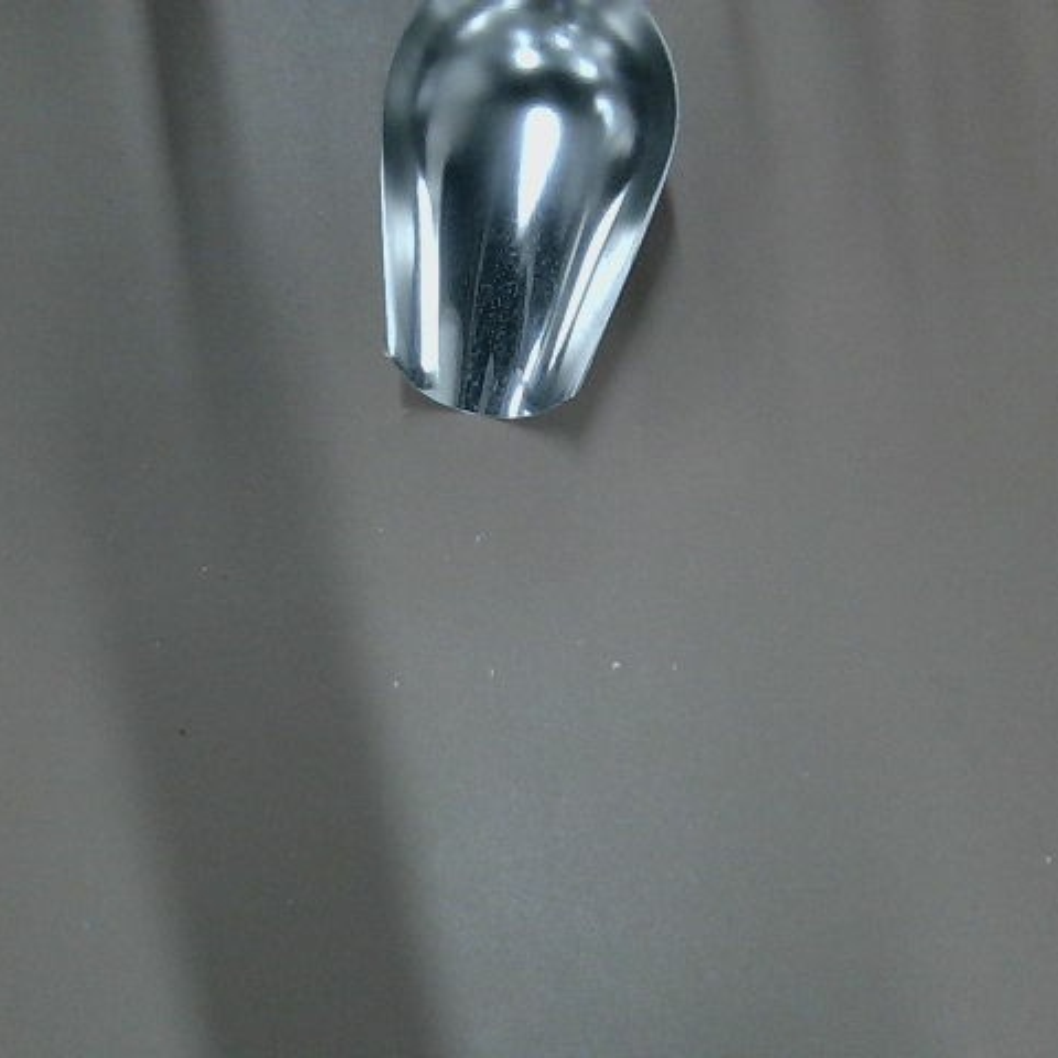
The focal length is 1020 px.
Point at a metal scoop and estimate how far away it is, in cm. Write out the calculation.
Location: (532, 109)
Edges: (384, 209), (653, 209)
Apparent span = 653 - 384 = 269 px
True span ≈ 9.1 cm
Depth = focal length × true span / apparent span = 1020 × 9.1 / 269 = 34.5 cm
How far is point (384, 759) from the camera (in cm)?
37.7
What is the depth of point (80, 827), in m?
0.378
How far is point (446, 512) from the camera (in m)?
0.373
